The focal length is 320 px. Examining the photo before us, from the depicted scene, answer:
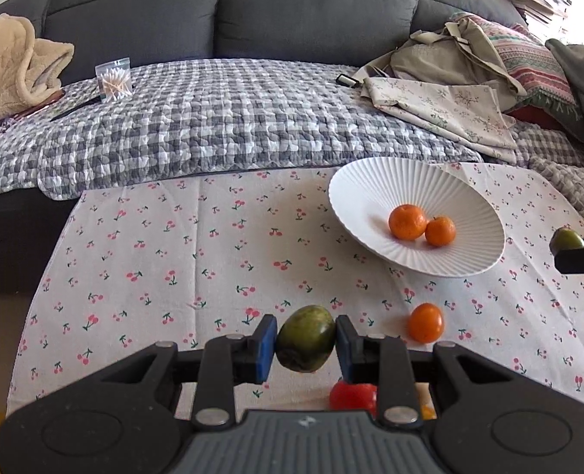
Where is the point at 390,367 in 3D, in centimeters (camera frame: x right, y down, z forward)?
(2.7, 3.6, 8.0)

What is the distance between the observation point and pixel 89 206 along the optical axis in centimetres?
37.3

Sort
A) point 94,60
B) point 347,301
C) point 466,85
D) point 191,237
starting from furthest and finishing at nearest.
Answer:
point 94,60 → point 466,85 → point 191,237 → point 347,301

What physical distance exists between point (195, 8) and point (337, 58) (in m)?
0.434

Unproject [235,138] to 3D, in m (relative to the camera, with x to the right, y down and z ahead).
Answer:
(-0.080, -0.139, 0.433)

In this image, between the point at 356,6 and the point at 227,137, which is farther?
the point at 356,6

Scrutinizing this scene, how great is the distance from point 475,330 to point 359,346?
0.227m

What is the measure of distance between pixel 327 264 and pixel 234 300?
99 millimetres

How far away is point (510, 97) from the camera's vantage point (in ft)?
1.884

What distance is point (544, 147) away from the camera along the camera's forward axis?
1.762ft

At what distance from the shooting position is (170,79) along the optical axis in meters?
0.613

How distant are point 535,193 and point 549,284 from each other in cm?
21.6

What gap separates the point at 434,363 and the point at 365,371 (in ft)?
0.075

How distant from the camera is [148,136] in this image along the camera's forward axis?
41.3 cm

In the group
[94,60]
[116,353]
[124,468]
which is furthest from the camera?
[94,60]

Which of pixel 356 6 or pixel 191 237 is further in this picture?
pixel 356 6

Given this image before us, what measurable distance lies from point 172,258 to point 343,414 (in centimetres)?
29.3

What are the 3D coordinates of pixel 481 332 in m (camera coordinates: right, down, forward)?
(0.184, 0.092, 0.262)

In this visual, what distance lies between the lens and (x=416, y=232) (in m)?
0.328

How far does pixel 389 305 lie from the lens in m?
0.287

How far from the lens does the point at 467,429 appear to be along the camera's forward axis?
0.160 ft

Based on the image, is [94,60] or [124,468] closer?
[124,468]

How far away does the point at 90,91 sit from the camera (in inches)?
24.84
